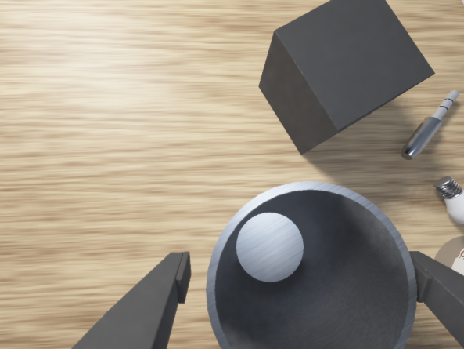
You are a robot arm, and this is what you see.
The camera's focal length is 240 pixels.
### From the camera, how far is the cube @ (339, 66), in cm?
12.4 centimetres

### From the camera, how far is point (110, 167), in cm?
17.5 centimetres

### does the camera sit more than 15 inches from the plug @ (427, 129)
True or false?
false

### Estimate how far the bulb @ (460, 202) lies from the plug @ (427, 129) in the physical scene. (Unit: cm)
5.5 centimetres

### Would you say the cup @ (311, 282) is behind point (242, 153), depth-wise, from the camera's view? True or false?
false

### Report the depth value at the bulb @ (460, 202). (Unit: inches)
6.4 inches

